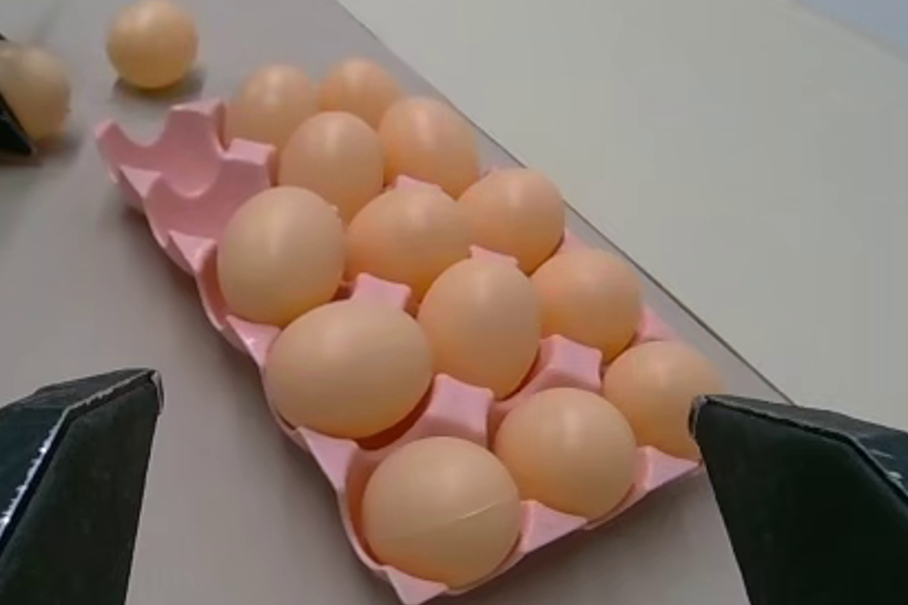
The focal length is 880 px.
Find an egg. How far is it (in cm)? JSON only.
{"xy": [439, 506], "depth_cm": 21.4}
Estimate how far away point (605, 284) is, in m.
0.285
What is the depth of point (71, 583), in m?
0.072
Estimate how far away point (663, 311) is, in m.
0.354
